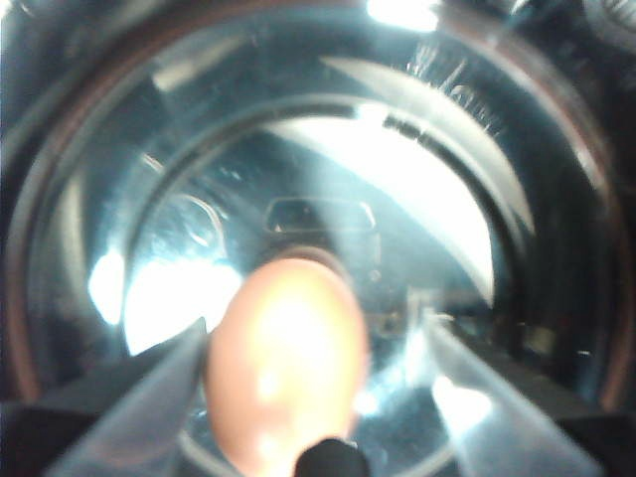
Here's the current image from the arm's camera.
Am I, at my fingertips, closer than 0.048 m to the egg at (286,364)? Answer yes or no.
yes
